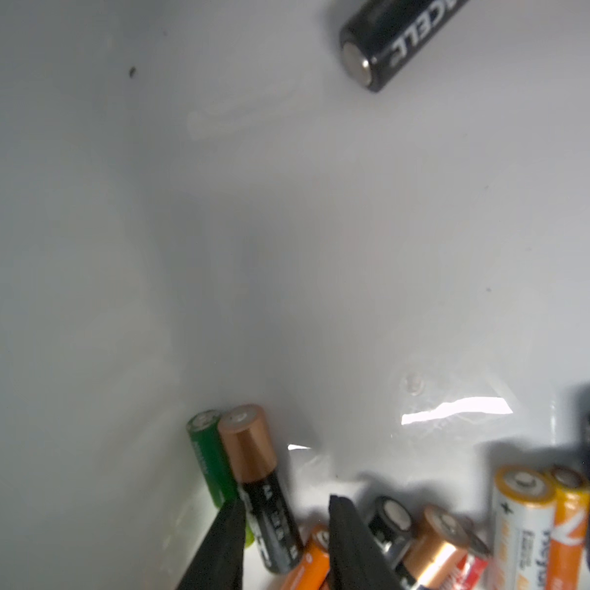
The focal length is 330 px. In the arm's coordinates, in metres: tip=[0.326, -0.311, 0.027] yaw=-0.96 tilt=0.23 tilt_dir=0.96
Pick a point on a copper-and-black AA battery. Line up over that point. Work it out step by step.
Copper-and-black AA battery: at (242, 427)
Spot straight below the gripper: (290, 475)
Gap right in the picture ≈ -0.013 m
Gap up in the picture ≈ 0.020 m
Picture right, in the arm's axes = (cos(yaw), sin(yaw)) = (cos(-0.96), sin(-0.96)) = (0.574, -0.819)
Picture up, in the arm's axes = (-sin(yaw), cos(yaw)) = (0.819, 0.574)
Move = gap right × picture right + gap up × picture up = -0.013 × (0.574, -0.819) + 0.020 × (0.819, 0.574) = (0.009, 0.022) m
Goal = tip + move = (0.326, -0.311) + (0.009, 0.022) = (0.335, -0.289) m
Distance to move = √(0.009² + 0.022²) = 0.024 m
Lined up before moving (within 0.02 m)? 0.024 ≥ 0.02, so no
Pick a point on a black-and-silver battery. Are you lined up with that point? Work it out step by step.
Black-and-silver battery: at (390, 521)
Spot straight below the gripper: (290, 475)
Gap right in the picture ≈ 0.030 m
Gap up in the picture ≈ -0.009 m
Picture right, in the arm's axes = (cos(yaw), sin(yaw)) = (cos(-0.96), sin(-0.96)) = (0.574, -0.819)
Picture up, in the arm's axes = (-sin(yaw), cos(yaw)) = (0.819, 0.574)
Move = gap right × picture right + gap up × picture up = 0.030 × (0.574, -0.819) + (-0.009) × (0.819, 0.574) = (0.010, -0.030) m
Goal = tip + move = (0.326, -0.311) + (0.010, -0.030) = (0.336, -0.341) m
Distance to move = √(0.010² + (-0.030)²) = 0.032 m
Lined up (within 0.02 m)? 0.032 ≥ 0.02, so no
